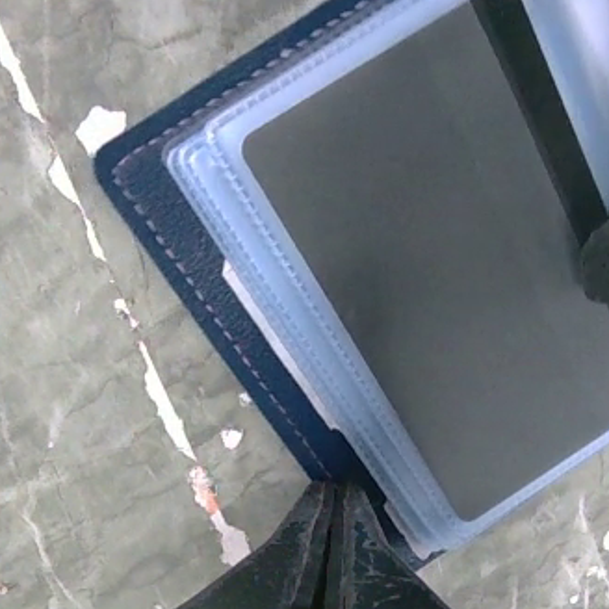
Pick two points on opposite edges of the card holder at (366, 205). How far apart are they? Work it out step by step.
True span: about 9.8 cm
Opposite edges: (297, 25), (585, 457)
Span in the image = sqrt((585 - 297)^2 + (457 - 25)^2) = 519 px
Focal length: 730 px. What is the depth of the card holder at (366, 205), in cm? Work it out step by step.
Distance from the camera = focal length * true span / span in the image = 730 * 9.8 / 519 = 13.8 cm
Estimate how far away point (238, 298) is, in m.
0.129
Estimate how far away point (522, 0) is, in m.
0.121
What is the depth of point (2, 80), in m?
0.117
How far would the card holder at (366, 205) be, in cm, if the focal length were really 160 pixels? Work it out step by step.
Distance from the camera = focal length * true span / span in the image = 160 * 9.8 / 519 = 3.0 cm
